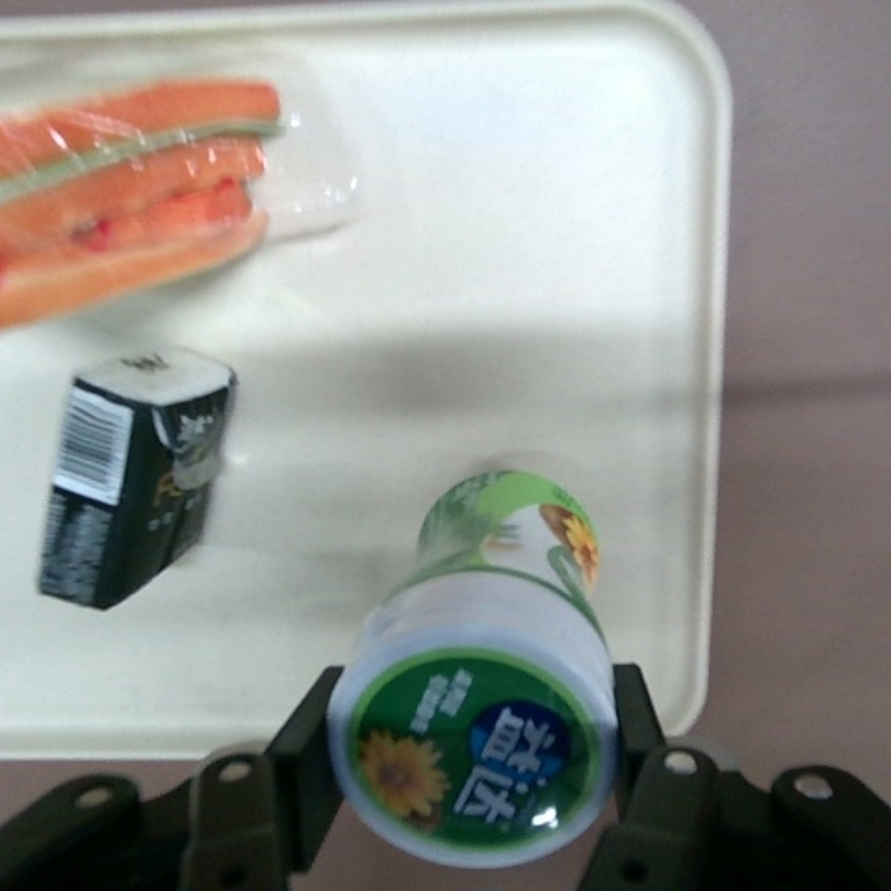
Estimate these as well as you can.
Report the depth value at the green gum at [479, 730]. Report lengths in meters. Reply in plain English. The distance between the lens and the green gum at [479, 730] is 0.13 meters.
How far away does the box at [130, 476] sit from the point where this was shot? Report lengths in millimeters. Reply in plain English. The box at [130, 476] has a depth from the camera of 207 millimeters.
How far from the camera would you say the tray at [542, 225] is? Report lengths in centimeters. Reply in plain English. From where the picture was taken, the tray at [542, 225] is about 23 centimeters away.
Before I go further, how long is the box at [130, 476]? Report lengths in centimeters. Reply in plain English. The longest measurement of the box at [130, 476] is around 8 centimeters.
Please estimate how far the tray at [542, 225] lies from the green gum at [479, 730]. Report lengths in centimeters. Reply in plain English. The Euclidean distance from the tray at [542, 225] to the green gum at [479, 730] measures 16 centimeters.
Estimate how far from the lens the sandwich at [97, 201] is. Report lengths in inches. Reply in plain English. Relative to the camera, the sandwich at [97, 201] sits at a depth of 7 inches.
